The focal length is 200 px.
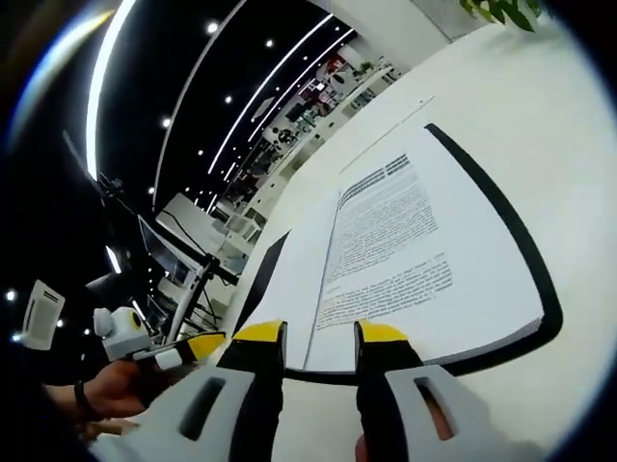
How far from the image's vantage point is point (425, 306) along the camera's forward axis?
4.40 inches

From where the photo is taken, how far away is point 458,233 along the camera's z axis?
121 mm

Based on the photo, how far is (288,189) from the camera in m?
0.935

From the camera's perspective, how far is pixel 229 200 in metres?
4.918

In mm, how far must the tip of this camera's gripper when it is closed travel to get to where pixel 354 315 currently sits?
43

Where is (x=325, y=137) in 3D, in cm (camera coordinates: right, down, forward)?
(10.5, -115.4, 219.2)

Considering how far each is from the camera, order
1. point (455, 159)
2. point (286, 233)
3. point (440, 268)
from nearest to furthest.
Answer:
point (440, 268) < point (455, 159) < point (286, 233)

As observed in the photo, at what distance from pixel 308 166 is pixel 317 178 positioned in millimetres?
348

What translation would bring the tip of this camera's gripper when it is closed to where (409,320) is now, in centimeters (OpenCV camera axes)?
(5.7, -0.6, -1.0)

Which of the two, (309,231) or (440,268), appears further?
(309,231)

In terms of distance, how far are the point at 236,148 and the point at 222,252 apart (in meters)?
3.008

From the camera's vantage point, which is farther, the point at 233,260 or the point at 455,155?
the point at 233,260

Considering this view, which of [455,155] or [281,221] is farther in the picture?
[281,221]

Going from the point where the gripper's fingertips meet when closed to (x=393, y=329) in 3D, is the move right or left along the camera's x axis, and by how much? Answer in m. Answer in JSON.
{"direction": "right", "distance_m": 0.036}

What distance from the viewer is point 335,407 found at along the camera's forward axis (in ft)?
0.379

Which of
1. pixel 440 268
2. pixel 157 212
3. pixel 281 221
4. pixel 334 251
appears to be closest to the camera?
pixel 440 268

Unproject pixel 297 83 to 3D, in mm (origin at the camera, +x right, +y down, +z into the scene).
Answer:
(-593, -4762, 5050)

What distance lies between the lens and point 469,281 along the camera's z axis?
0.095 metres

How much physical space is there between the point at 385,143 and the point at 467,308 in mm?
349

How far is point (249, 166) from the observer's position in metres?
5.020

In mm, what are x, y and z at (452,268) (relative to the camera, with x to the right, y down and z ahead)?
(89, 21, 111)

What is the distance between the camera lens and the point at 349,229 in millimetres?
251

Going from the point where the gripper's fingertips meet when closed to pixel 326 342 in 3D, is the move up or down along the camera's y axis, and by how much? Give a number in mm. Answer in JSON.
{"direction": "down", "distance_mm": 32}

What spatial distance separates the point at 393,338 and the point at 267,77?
5532mm

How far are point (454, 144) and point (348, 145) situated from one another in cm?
43.1

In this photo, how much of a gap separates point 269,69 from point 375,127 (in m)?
5.120

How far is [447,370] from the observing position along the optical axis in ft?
0.258
